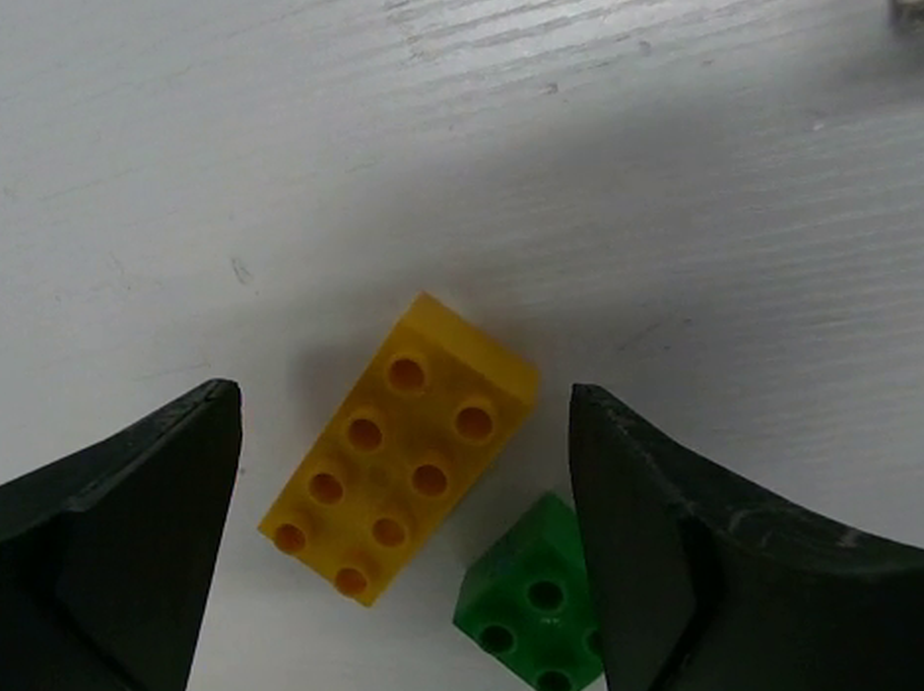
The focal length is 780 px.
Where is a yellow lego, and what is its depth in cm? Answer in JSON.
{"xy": [440, 396], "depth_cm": 15.3}
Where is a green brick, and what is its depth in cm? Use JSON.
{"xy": [525, 603], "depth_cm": 16.0}
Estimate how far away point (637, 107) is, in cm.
14.8
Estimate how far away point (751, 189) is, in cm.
14.7
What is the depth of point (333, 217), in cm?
16.8
